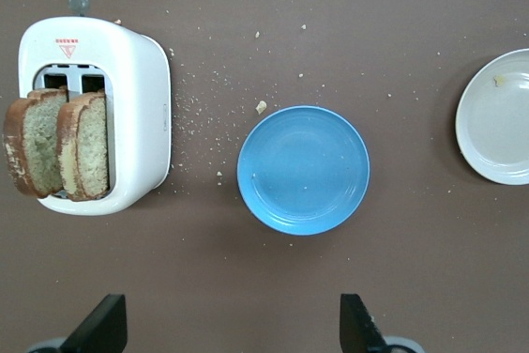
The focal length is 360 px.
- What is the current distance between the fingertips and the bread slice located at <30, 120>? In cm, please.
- Roughly 29.1 cm.
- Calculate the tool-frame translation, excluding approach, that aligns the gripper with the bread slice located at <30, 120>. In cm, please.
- Left: 20.5 cm, then up: 8.8 cm.
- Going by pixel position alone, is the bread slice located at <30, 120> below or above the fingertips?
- Above.
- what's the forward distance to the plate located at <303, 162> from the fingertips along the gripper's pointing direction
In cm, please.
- Roughly 39.9 cm.
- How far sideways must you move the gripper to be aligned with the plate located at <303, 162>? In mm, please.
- Right: 80 mm.
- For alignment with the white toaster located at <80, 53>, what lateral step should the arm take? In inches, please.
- Left: 7.0 in.
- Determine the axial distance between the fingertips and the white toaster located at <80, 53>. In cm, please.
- Roughly 23.3 cm.
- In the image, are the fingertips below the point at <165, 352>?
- No.
